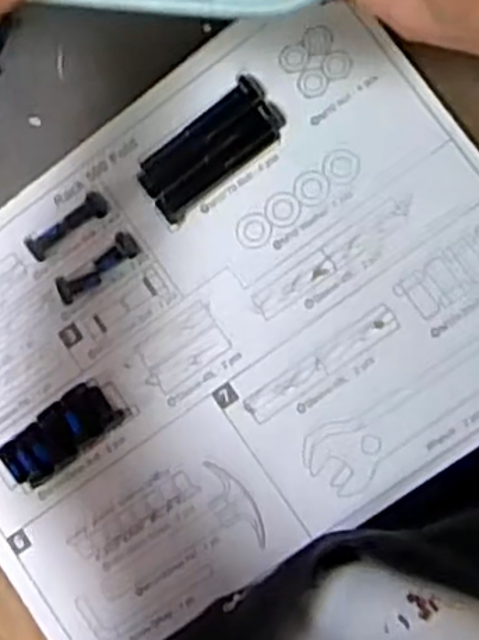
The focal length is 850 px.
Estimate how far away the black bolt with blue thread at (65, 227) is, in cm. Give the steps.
Edge pixels: (30, 253), (105, 198)
Real size ≈ 5.5 cm
Apparent size = √((105 − 30)² + (253 − 198)²) = 93 px
Distance from the camera = focal length × real size / apparent size = 850 × 5.5 / 93 = 50.3 cm
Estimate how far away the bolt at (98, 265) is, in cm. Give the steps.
Edge pixels: (59, 296), (135, 238)
Real size ≈ 5.7 cm
Apparent size = √((135 − 59)² + (296 − 238)²) = 96 px
Distance from the camera = focal length × real size / apparent size = 850 × 5.7 / 96 = 50.5 cm
